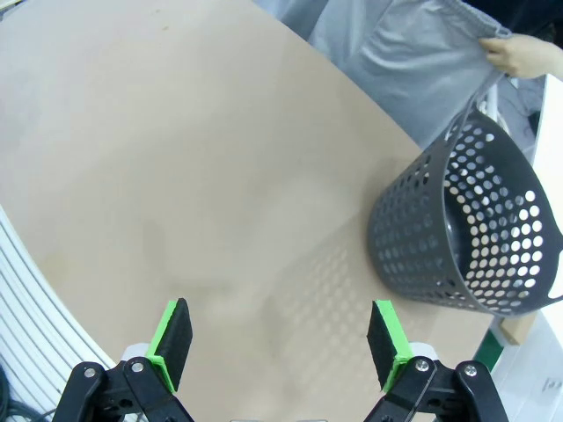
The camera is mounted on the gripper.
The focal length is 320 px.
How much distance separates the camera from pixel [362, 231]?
Approx. 47 centimetres
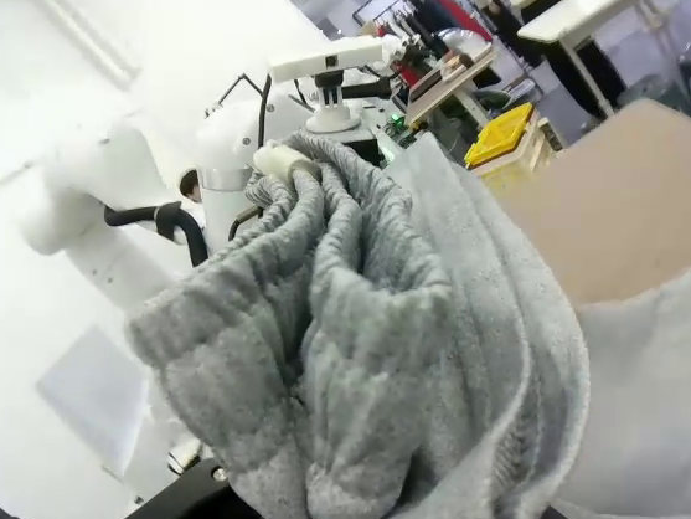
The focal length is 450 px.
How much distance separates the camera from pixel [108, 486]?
Approx. 216 centimetres
